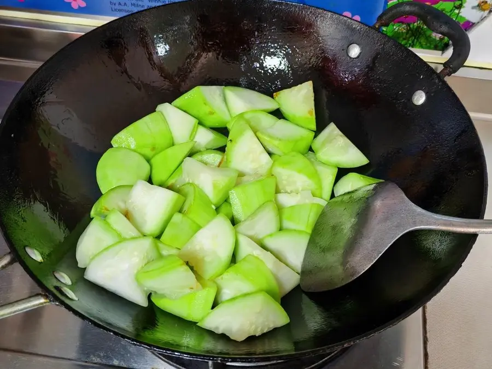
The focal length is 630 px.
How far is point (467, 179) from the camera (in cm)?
49.7
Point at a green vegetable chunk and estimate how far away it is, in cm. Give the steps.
Pixel: (246, 316)
Endpoints: (198, 324), (284, 311)
Size in the image = sqrt((284 - 198)^2 + (324 - 311)^2) = 87 px
Real size: about 6.2 cm
Depth = focal length * real size / size in the image = 630 * 6.2 / 87 = 44.9 cm
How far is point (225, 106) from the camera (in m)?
0.587
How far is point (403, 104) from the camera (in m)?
0.555
